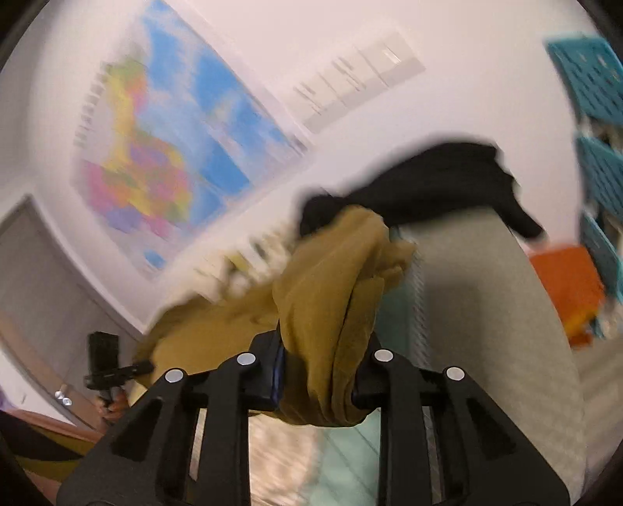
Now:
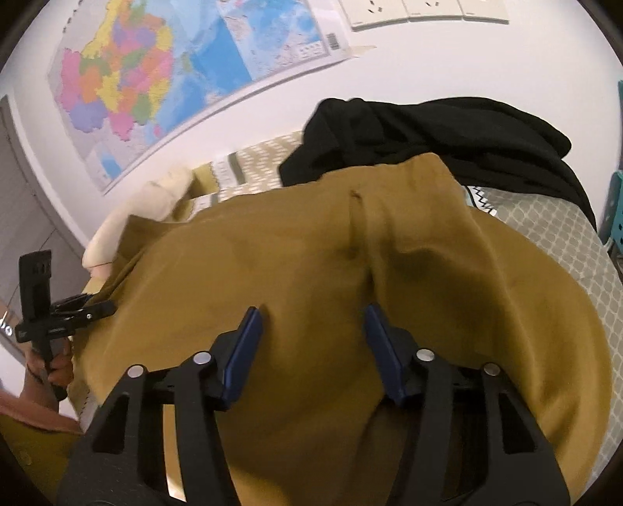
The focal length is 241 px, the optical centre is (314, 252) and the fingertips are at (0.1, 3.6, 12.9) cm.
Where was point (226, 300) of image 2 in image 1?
[259, 329]
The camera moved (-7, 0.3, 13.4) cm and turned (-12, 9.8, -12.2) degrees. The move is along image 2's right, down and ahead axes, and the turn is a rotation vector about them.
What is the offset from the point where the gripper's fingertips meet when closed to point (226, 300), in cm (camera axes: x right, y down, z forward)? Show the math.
In image 1: (259, 329)
Lens distortion: too large to triangulate
Depth ~ 13.6 cm
Right of the camera ~ -5.3 cm
Down from the camera ~ 2.9 cm
Offset = (right, down, depth) - fingertips = (-5.3, 2.9, 13.6) - (0.1, 3.6, 12.9) = (-5.4, -0.7, 0.7) cm
If I closed now, would that point be between the fingertips? no
